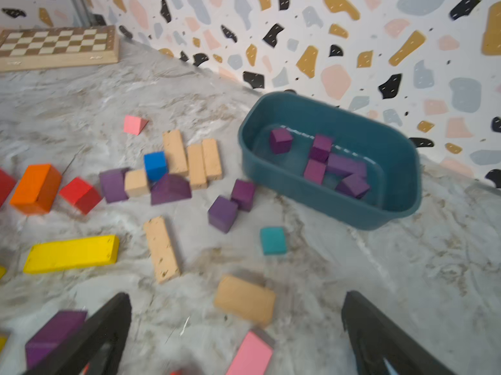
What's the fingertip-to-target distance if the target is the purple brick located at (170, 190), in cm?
I estimate 22.5cm.
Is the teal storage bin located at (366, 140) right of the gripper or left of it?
The teal storage bin located at (366, 140)? right.
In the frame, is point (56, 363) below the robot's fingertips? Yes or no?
Yes.
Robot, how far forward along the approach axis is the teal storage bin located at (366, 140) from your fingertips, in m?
That'd be 0.290m.
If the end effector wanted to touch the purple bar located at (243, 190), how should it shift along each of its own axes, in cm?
The fingertips will meet the purple bar located at (243, 190) after a gripper-frame move of 0.5cm to the right, 5.7cm down and 19.7cm forward.
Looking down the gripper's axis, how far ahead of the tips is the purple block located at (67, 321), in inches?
Around 2.7in to go.
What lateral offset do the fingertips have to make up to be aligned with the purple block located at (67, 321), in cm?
17.0cm to the left, roughly.
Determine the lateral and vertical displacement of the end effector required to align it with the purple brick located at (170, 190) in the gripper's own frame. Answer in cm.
Move the gripper 9.5cm to the left and 5.6cm down.
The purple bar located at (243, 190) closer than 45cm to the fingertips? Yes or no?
yes
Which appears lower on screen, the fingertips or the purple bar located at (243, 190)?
In the shot, the fingertips appear lower than the purple bar located at (243, 190).
